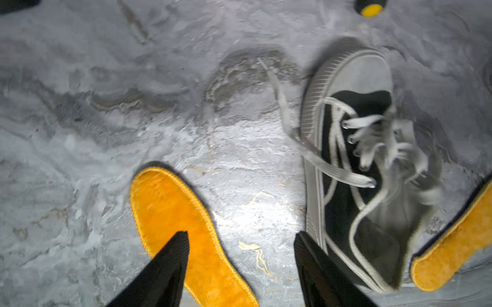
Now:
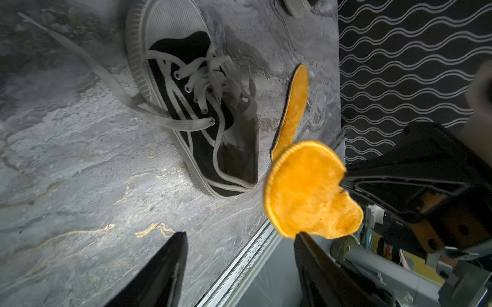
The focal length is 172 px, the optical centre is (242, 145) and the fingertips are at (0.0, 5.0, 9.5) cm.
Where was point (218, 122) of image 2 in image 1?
[380, 187]
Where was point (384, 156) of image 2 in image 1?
out of view
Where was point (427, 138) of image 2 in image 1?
out of view
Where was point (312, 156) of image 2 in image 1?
out of view
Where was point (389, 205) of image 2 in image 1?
out of view
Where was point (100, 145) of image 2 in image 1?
[254, 156]
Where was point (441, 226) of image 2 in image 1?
out of view
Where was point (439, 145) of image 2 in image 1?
out of view
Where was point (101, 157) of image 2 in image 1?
[250, 165]
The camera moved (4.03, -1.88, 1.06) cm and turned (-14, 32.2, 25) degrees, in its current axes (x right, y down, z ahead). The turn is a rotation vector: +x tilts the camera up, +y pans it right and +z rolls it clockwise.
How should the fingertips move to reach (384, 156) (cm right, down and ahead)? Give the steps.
Same point in image 1: out of view, so can't triangulate
Depth ≈ 16.5 cm
Right of the camera = (x - centre x) · depth / focal length = (384 - 242) · 16.5 / 172 = 13.6 cm
Down from the camera = (y - centre y) · depth / focal length = (156 - 145) · 16.5 / 172 = 1.1 cm
Offset = (right, down, depth) - fingertips = (13.6, 1.1, 16.5) - (0.0, 5.0, 9.5) = (13.6, -3.9, 7.0) cm
Would closing now pinch that exact spot? no
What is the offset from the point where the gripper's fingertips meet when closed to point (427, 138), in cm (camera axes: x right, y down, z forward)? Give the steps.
Same point in image 1: out of view, so can't triangulate
Depth ≈ 16.4 cm
Right of the camera = (x - centre x) · depth / focal length = (427 - 242) · 16.4 / 172 = 17.6 cm
Down from the camera = (y - centre y) · depth / focal length = (138 - 145) · 16.4 / 172 = -0.7 cm
Offset = (right, down, depth) - fingertips = (17.6, -0.7, 16.4) - (0.0, 5.0, 9.5) = (17.6, -5.7, 6.9) cm
Would closing now pinch that exact spot? no
